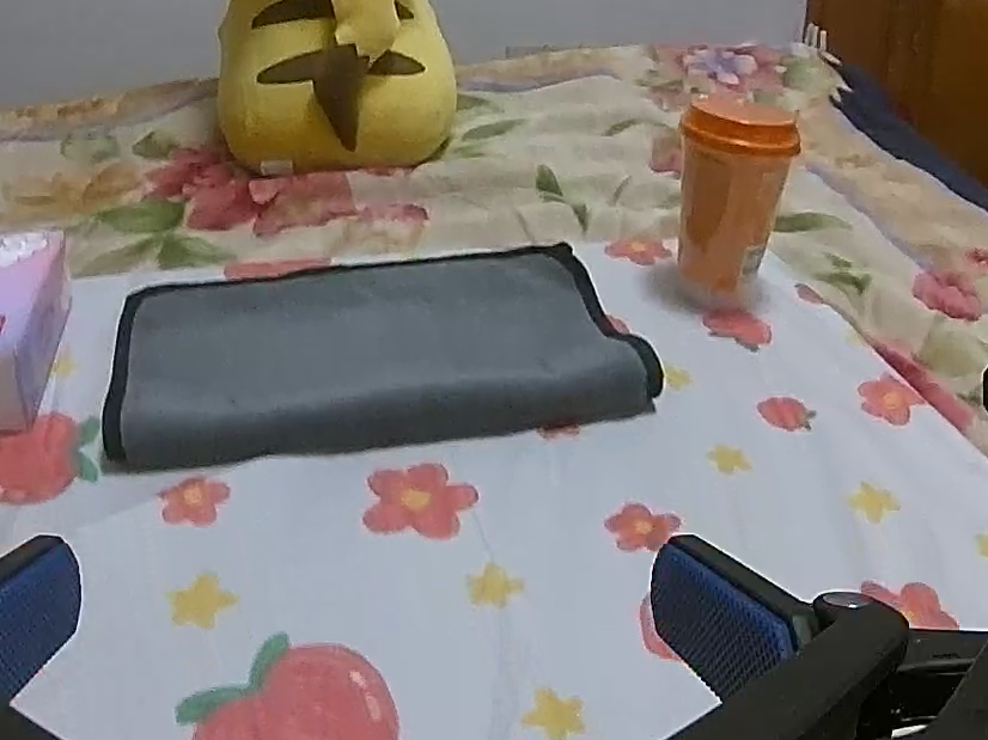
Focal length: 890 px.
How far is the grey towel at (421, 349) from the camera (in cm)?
52.8
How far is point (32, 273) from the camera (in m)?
0.51
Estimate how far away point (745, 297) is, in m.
0.57
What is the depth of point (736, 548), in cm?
38.1
